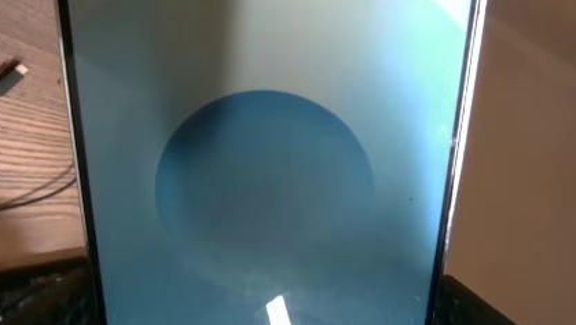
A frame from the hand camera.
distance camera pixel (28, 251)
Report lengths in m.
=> Approximately 0.50 m
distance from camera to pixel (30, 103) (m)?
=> Approximately 0.35 m
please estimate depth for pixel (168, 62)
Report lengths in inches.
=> Approximately 3 in
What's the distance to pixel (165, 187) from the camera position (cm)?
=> Approximately 8 cm
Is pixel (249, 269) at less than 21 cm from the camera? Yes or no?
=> Yes
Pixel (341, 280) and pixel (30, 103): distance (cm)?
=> Approximately 35 cm
